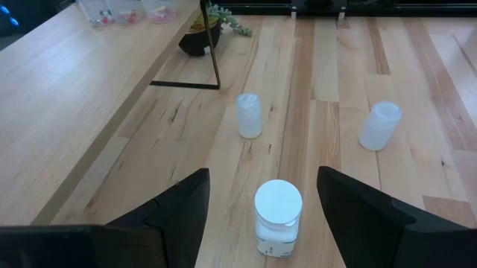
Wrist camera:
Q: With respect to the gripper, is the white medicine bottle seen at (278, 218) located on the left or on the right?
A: right
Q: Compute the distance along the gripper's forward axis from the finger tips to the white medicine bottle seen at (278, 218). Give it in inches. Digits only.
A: 2.4
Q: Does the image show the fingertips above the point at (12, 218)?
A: yes
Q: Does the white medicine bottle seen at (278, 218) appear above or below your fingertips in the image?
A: below
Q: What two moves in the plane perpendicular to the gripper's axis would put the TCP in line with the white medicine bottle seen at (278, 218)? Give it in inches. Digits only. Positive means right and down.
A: (0.8, 2.8)
